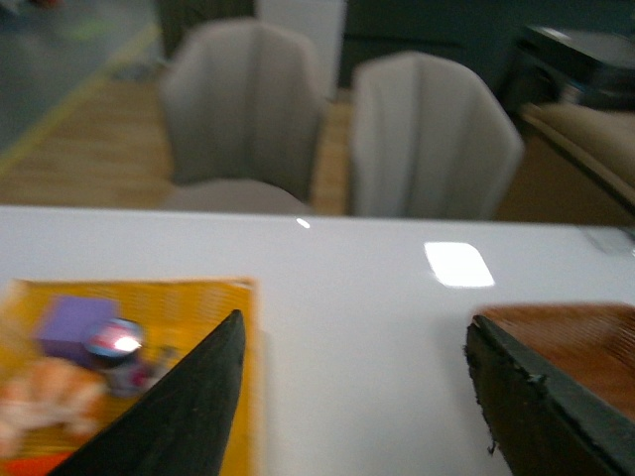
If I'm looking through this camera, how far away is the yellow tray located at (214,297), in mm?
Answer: 456 millimetres
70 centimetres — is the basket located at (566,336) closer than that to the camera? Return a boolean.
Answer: true
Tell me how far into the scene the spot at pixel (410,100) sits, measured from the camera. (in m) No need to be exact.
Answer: 0.98 metres
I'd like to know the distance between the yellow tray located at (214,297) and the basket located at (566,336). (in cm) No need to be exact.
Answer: 44 centimetres
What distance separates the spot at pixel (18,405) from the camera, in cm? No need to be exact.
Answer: 35 centimetres
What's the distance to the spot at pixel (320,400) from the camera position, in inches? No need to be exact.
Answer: 17 inches
